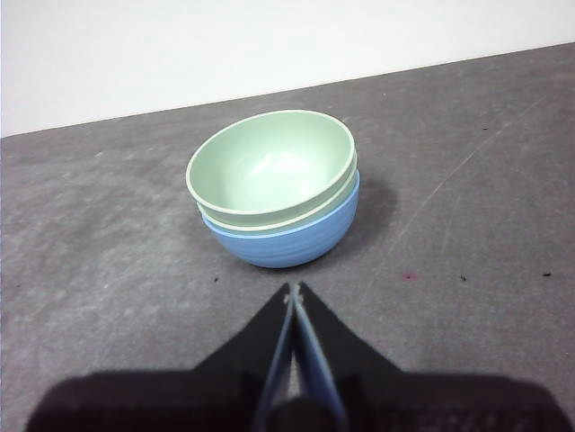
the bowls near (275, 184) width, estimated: 0.123 m.
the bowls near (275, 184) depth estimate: 0.378 m.
